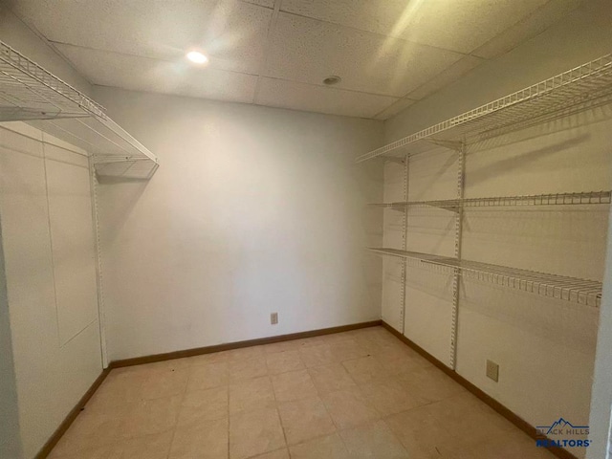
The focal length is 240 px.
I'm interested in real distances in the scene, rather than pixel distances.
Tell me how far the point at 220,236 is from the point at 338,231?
121cm

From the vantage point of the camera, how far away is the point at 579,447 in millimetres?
1222

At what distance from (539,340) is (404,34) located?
1880 millimetres

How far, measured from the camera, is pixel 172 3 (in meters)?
1.13

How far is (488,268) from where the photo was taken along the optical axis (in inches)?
60.2

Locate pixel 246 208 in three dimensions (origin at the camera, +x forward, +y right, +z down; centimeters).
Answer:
(229, -57, -20)

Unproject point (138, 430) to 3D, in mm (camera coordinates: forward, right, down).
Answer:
(1479, -1029, 1234)

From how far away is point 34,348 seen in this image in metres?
1.28

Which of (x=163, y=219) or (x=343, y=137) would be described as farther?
(x=343, y=137)

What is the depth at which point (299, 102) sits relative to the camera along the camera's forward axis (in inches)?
86.6

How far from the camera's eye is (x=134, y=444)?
1.39m

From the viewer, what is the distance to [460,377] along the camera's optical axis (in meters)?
1.85

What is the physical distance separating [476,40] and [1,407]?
299 cm

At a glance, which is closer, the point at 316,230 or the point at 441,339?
the point at 441,339

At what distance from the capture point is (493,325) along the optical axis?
5.29 ft

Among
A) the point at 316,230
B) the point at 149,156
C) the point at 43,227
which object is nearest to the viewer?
the point at 43,227

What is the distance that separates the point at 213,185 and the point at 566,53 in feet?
7.95

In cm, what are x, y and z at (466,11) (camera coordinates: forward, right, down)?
(118, 78, -106)

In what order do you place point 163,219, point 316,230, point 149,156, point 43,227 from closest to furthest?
point 43,227 < point 149,156 < point 163,219 < point 316,230

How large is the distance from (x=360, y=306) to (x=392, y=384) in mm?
931

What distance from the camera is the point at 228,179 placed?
222 cm

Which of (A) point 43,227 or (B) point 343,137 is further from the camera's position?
(B) point 343,137

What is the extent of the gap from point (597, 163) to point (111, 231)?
3131mm
